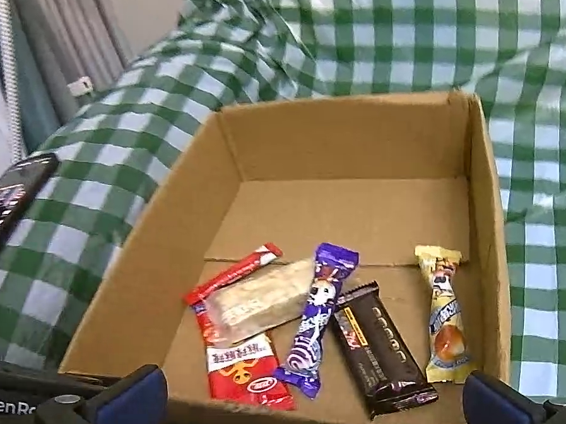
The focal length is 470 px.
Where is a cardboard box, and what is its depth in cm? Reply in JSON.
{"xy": [381, 175], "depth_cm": 50.9}
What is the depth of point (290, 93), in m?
0.657
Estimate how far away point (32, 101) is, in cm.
77.1
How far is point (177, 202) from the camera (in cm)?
42.5
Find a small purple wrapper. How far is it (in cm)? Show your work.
Pixel: (336, 261)
Endpoints: (295, 386), (342, 247)
Span in pixels = √((342 − 295)² + (386 − 247)²) = 147 px
Physical span ≈ 11.5 cm
Distance = focal length × physical span / span in pixels = 470 × 11.5 / 147 = 36.8 cm
